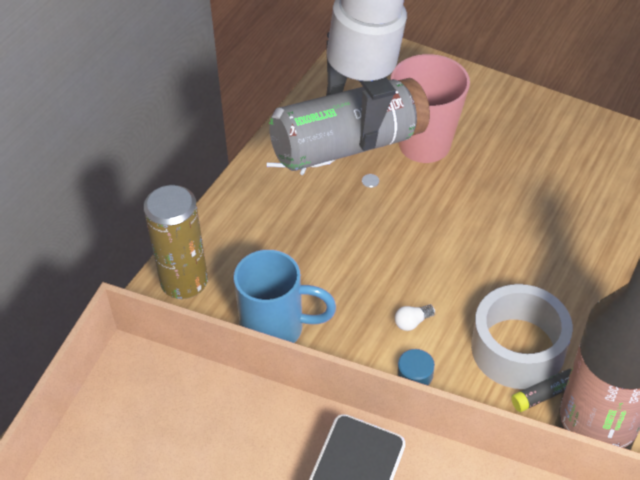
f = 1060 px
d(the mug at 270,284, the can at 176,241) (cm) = 12
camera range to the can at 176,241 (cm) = 108
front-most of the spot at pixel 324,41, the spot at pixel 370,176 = spot at pixel 370,176
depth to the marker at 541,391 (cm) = 106
